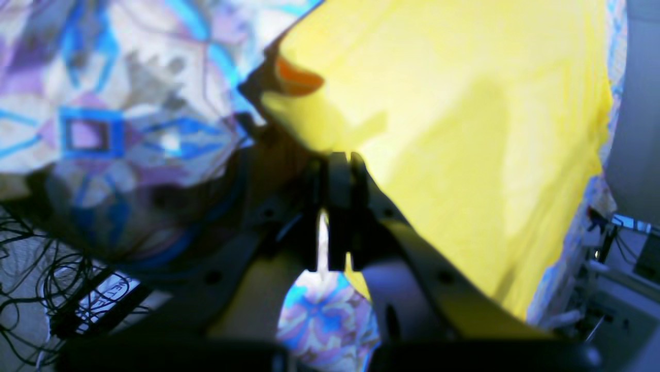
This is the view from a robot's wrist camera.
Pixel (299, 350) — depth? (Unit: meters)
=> Around 0.147 meters
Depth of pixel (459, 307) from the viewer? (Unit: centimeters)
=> Around 5.7 centimeters
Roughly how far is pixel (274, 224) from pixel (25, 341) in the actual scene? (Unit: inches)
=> Around 38.5 inches
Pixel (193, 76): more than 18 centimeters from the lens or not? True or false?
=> False
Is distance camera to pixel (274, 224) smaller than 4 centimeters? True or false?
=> False
